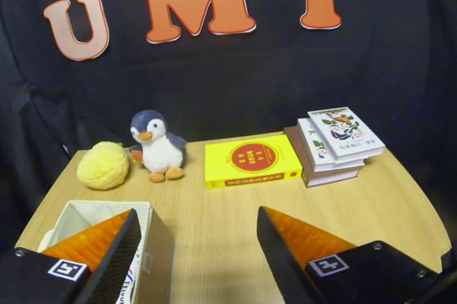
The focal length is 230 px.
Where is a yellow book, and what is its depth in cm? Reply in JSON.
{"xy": [252, 160], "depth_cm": 62.9}
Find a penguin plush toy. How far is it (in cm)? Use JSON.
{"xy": [159, 145], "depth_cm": 63.5}
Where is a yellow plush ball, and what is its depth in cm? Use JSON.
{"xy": [104, 165], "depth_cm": 61.5}
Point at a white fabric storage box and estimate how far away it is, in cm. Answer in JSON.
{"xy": [153, 251], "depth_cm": 31.8}
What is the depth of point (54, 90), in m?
0.93
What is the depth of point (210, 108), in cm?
85.7
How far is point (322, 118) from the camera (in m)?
0.66
